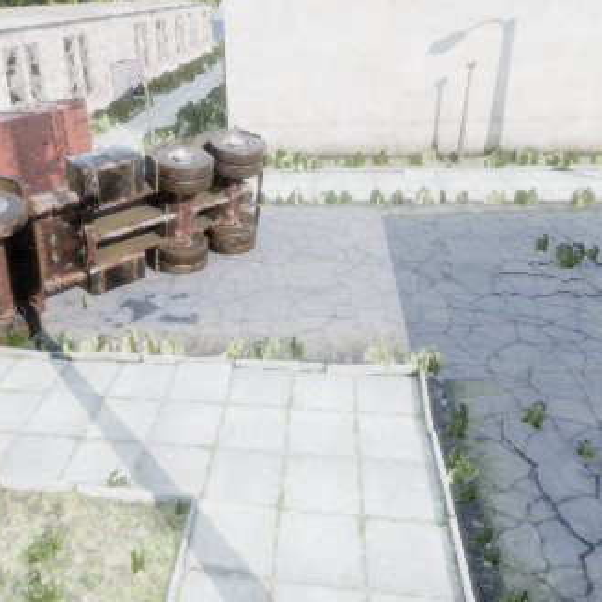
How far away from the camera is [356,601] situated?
6480 millimetres

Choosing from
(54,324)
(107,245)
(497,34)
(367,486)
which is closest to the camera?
(367,486)

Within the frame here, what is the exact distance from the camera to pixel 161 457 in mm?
8189

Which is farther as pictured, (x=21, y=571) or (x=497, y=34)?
(x=497, y=34)

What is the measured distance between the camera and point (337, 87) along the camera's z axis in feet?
69.0

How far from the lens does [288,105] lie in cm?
2136

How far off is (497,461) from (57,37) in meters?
28.5

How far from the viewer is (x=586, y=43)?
20247 millimetres

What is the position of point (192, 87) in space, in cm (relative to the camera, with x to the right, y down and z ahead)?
(-777, -1507, 4012)

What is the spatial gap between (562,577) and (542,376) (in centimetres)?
387

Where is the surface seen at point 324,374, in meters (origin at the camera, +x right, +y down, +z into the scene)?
(0.33, 1.21, 10.06)

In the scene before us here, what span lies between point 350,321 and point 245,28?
527 inches

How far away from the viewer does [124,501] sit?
7466mm

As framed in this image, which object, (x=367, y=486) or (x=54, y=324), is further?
(x=54, y=324)

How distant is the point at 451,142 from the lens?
71.7 ft

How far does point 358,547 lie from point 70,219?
26.2 feet

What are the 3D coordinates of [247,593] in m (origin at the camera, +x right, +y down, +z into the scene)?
(-0.62, 3.14, 6.46)

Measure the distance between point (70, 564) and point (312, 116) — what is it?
59.4 feet

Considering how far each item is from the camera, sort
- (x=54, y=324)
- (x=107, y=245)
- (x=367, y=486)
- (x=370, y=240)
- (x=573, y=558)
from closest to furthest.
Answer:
(x=573, y=558) < (x=367, y=486) < (x=54, y=324) < (x=107, y=245) < (x=370, y=240)

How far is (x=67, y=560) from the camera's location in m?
6.66

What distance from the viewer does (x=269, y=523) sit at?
7.27 m

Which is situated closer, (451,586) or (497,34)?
(451,586)

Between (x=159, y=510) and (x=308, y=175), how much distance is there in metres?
14.8
